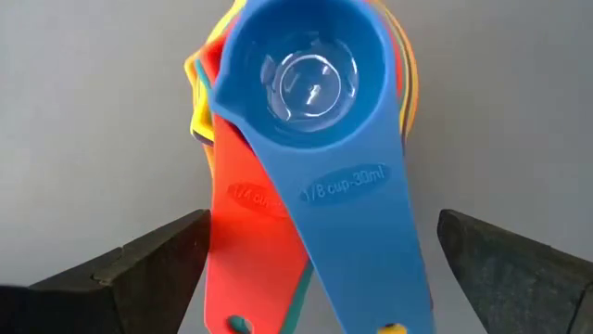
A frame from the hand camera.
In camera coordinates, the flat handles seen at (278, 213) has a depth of 10 centimetres.
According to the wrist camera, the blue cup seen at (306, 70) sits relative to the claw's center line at 5 centimetres up.
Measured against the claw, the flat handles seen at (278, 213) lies left.
